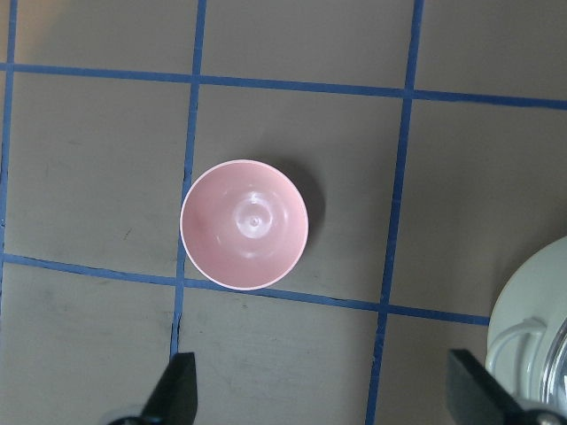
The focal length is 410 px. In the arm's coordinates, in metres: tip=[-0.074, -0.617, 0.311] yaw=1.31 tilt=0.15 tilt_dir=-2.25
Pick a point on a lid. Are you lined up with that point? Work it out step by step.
Lid: at (554, 384)
Where the gripper would land: (333, 251)
Gap right in the image: about 0.173 m
Gap up in the image: about -0.085 m
Image right, in the arm's axes = (cos(yaw), sin(yaw)) = (cos(1.31), sin(1.31)) = (0.258, 0.966)
Image up, in the arm's axes = (-sin(yaw), cos(yaw)) = (-0.966, 0.258)
Move = gap right * image right + gap up * image up = 0.173 * (0.258, 0.966) + (-0.085) * (-0.966, 0.258) = (0.127, 0.145) m
Target = tip + move = (-0.074, -0.617) + (0.127, 0.145) = (0.053, -0.472) m
Length of the move = sqrt(0.127^2 + 0.145^2) = 0.193 m
Lined up (within 0.02 m)? 0.193 >= 0.02, so no
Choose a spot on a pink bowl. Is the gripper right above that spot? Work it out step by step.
Pink bowl: at (243, 223)
Where the gripper would land: (333, 251)
Gap right in the image: about -0.102 m
Gap up in the image: about 0.033 m
Image right, in the arm's axes = (cos(yaw), sin(yaw)) = (cos(1.31), sin(1.31)) = (0.258, 0.966)
Image up, in the arm's axes = (-sin(yaw), cos(yaw)) = (-0.966, 0.258)
Move = gap right * image right + gap up * image up = -0.102 * (0.258, 0.966) + 0.033 * (-0.966, 0.258) = (-0.058, -0.090) m
Target = tip + move = (-0.074, -0.617) + (-0.058, -0.090) = (-0.132, -0.707) m
Length of the move = sqrt((-0.058)^2 + (-0.090)^2) = 0.107 m
Lined up (within 0.02 m)? 0.107 >= 0.02, so no
